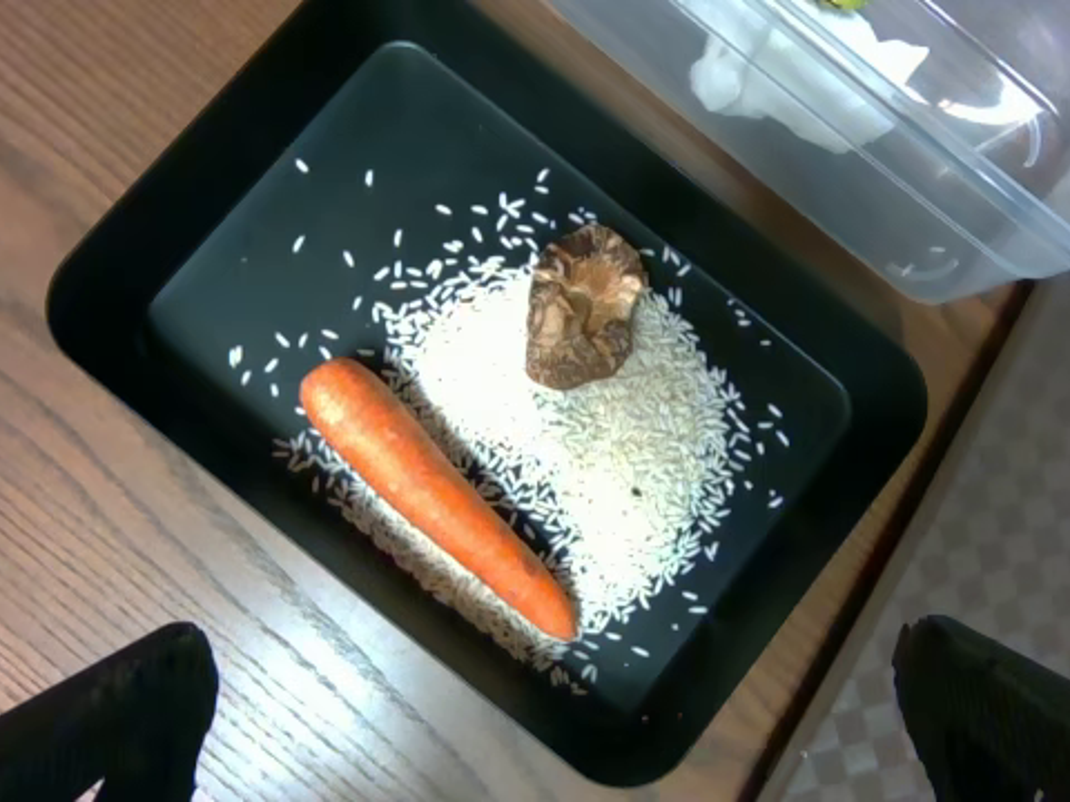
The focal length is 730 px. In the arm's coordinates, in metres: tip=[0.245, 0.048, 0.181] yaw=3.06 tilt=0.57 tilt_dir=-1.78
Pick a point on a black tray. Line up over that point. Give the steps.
Black tray: at (183, 281)
Going straight down, the gripper lands at: (517, 542)
Gap right in the picture ≈ -0.134 m
Gap up in the picture ≈ 0.099 m
Picture right, in the arm's axes = (cos(yaw), sin(yaw)) = (cos(3.06), sin(3.06)) = (-0.997, 0.082)
Picture up, in the arm's axes = (-sin(yaw), cos(yaw)) = (-0.082, -0.997)
Move = gap right × picture right + gap up × picture up = -0.134 × (-0.997, 0.082) + 0.099 × (-0.082, -0.997) = (0.125, -0.110) m
Target = tip + move = (0.245, 0.048) + (0.125, -0.110) = (0.370, -0.062) m
Length of the move = √(0.125² + (-0.110)²) = 0.167 m
Lined up already (within 0.02 m)? 0.167 ≥ 0.02, so no
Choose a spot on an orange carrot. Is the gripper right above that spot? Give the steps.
Orange carrot: at (362, 419)
Going straight down, the gripper lands at: (517, 542)
Gap right in the picture ≈ -0.056 m
Gap up in the picture ≈ 0.044 m
Picture right, in the arm's axes = (cos(yaw), sin(yaw)) = (cos(3.06), sin(3.06)) = (-0.997, 0.082)
Picture up, in the arm's axes = (-sin(yaw), cos(yaw)) = (-0.082, -0.997)
Move = gap right × picture right + gap up × picture up = -0.056 × (-0.997, 0.082) + 0.044 × (-0.082, -0.997) = (0.052, -0.048) m
Target = tip + move = (0.245, 0.048) + (0.052, -0.048) = (0.297, 0.000) m
Length of the move = √(0.052² + (-0.048)²) = 0.071 m
Lined up (within 0.02 m)? 0.071 ≥ 0.02, so no
